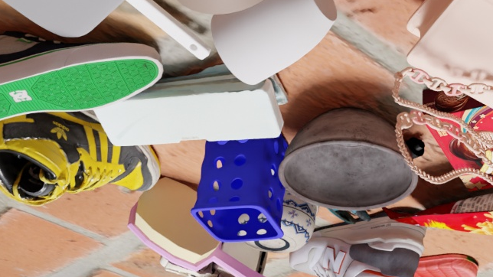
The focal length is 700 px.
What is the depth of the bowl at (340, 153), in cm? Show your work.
Edges: (279, 176), (417, 176)
True span ≈ 14.9 cm
Span in pixels = 417 − 279 = 138 px
Distance from the camera = focal length × true span / span in pixels = 700 × 14.9 / 138 = 75.6 cm
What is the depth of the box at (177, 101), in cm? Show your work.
Edges: (93, 110), (286, 100)
True span ≈ 20.1 cm
Span in pixels = √((286 − 93)² + (110 − 100)²) = 193 px
Distance from the camera = focal length × true span / span in pixels = 700 × 20.1 / 193 = 72.9 cm
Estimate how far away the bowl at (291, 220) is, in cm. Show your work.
Edges: (306, 203), (267, 252)
True span ≈ 8.4 cm
Span in pixels = √((306 − 267)² + (252 − 203)²) = 63 px
Distance from the camera = focal length × true span / span in pixels = 700 × 8.4 / 63 = 93.3 cm
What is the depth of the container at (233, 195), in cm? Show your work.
Edges: (239, 140), (239, 242)
True span ≈ 11.4 cm
Span in pixels = 242 − 140 = 102 px
Distance from the camera = focal length × true span / span in pixels = 700 × 11.4 / 102 = 78.2 cm
